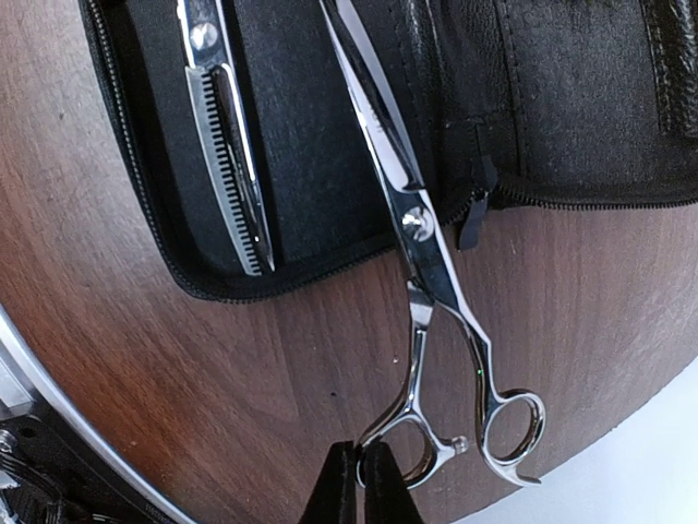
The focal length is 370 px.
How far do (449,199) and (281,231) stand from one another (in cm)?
5.3

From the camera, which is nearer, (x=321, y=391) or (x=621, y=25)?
(x=621, y=25)

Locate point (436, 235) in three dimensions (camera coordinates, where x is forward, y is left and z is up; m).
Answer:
(0.087, -0.020, 0.006)

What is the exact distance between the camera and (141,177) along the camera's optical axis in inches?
3.37

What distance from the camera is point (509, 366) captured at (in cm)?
17.3

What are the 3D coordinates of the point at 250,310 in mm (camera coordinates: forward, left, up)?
(125, 36, -18)

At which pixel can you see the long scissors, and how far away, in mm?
(420, 235), 87 mm

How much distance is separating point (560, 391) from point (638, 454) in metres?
0.185

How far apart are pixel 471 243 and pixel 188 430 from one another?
0.143 m

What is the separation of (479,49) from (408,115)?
3.2 centimetres

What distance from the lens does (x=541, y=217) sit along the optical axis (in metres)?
0.140

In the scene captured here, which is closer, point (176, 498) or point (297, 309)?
point (297, 309)

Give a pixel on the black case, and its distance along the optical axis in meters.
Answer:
(305, 142), 0.100 meters

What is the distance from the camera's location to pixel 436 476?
0.668 feet

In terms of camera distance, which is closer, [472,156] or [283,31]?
[283,31]

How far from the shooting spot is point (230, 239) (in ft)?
0.342

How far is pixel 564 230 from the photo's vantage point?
0.147 m

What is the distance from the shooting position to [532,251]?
14.6 centimetres

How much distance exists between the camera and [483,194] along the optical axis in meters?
0.115
